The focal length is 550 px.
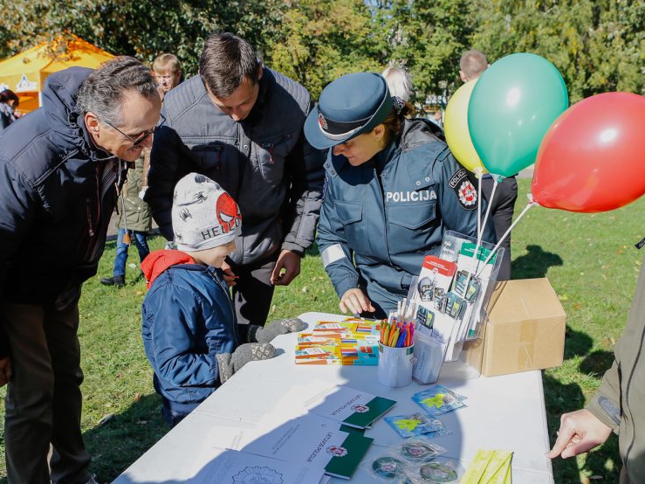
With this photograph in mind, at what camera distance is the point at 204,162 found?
2799 millimetres

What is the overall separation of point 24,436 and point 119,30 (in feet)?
38.8

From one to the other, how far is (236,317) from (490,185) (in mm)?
1833

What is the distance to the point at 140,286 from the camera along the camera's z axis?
18.9 feet

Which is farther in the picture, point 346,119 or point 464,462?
point 346,119

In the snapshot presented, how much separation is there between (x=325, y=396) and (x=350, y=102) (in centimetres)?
110

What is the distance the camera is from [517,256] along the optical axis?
7.03m

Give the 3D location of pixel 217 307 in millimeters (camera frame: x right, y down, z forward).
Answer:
(-409, 254, 2144)

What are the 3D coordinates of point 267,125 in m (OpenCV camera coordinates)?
(-0.29, -0.61, 2.85)

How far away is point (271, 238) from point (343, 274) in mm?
750

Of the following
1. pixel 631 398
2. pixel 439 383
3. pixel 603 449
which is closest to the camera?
pixel 631 398

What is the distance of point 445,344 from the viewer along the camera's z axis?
6.09 feet

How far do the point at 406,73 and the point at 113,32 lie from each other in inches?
412

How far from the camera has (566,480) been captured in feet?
9.62

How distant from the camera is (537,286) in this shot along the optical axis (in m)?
2.08

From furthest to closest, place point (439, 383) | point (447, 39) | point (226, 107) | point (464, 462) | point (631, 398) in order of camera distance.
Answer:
point (447, 39) > point (226, 107) > point (439, 383) > point (464, 462) > point (631, 398)

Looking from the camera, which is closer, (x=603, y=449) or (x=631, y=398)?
(x=631, y=398)

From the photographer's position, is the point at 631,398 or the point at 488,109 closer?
the point at 631,398

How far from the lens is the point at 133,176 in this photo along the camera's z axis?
5.67 meters

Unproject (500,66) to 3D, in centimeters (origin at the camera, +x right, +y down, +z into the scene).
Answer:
(70, -69, 218)

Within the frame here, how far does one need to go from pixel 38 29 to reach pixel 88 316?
8.82m

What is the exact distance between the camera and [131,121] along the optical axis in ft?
6.59

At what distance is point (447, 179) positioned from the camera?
7.53ft
